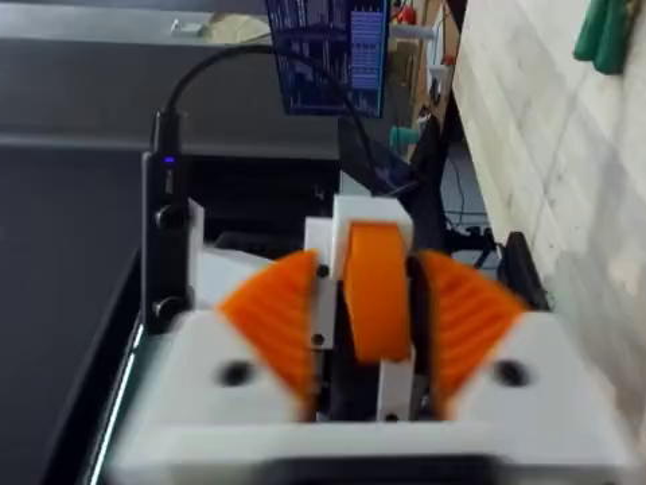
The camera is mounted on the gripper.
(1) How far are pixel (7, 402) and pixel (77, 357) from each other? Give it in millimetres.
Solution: 290 millimetres
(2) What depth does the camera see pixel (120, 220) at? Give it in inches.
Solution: 106.9 inches
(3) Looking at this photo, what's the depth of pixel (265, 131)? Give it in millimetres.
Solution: 2928 millimetres
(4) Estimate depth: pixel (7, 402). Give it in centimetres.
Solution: 212.4 centimetres
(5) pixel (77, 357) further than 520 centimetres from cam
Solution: No
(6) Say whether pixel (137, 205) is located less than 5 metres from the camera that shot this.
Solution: Yes
